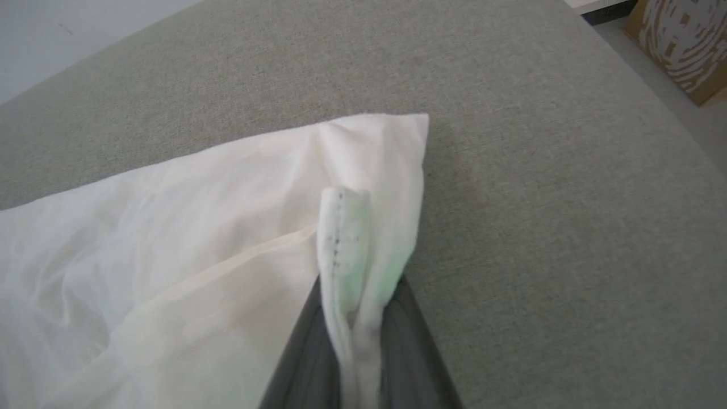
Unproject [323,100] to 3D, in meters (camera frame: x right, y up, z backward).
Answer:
(-0.025, 0.069, -0.189)

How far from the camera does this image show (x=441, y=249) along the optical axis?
14.3 centimetres

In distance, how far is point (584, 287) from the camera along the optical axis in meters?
0.126

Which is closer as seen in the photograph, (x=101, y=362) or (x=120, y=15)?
(x=101, y=362)

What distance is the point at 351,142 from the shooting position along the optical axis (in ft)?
0.478

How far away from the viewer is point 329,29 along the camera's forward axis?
224mm

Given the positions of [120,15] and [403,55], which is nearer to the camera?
[403,55]

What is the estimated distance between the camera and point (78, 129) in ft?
0.750

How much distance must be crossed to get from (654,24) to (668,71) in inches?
3.89

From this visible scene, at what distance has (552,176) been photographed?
14.8cm

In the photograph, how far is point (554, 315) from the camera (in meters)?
0.125

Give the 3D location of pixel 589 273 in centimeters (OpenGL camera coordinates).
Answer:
(10.7, -3.3, -12.8)

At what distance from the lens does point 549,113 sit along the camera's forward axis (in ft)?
0.538

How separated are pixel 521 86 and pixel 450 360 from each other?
0.165 meters

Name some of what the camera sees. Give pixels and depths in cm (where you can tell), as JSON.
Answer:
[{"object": "brown cardboard box", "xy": [682, 45]}, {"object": "light floor", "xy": [635, 58], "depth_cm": 55.7}]

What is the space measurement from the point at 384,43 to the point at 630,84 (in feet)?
0.530

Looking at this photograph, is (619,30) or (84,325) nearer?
(84,325)

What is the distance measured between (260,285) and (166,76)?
212mm
